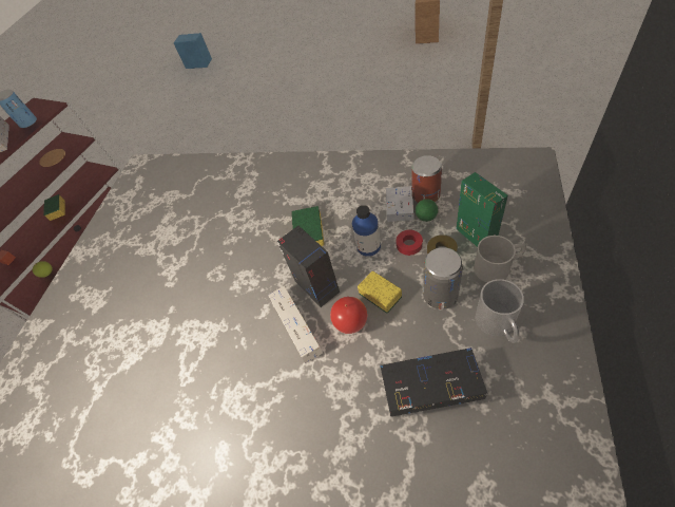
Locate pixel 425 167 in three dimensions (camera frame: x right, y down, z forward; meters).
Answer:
(0.218, -0.212, 1.023)

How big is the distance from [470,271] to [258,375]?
0.530 metres

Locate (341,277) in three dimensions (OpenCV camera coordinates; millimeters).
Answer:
(9, 58, 1006)

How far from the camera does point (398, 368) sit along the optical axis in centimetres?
81.6

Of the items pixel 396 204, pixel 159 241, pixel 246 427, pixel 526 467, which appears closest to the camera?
pixel 526 467

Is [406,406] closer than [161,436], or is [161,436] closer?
[406,406]

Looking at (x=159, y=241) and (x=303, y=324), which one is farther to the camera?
(x=159, y=241)

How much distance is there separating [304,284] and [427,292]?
0.277 meters

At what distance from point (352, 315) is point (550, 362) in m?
0.398

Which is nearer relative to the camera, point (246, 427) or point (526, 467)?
point (526, 467)

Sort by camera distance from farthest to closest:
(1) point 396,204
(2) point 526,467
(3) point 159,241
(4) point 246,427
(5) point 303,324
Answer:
(3) point 159,241
(1) point 396,204
(5) point 303,324
(4) point 246,427
(2) point 526,467

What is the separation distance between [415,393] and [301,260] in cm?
34.0

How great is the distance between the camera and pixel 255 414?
845 mm

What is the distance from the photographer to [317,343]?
87.4 cm

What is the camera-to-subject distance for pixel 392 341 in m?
0.889

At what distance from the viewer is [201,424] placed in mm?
851

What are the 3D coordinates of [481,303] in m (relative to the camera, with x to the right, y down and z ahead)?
(0.283, 0.098, 0.813)

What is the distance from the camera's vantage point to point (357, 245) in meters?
1.021

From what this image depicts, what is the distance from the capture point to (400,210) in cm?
106.1

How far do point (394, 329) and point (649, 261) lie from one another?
51.6 centimetres

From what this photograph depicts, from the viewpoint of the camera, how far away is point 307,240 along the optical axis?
876 mm

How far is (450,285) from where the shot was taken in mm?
831

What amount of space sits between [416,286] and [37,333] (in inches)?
37.73
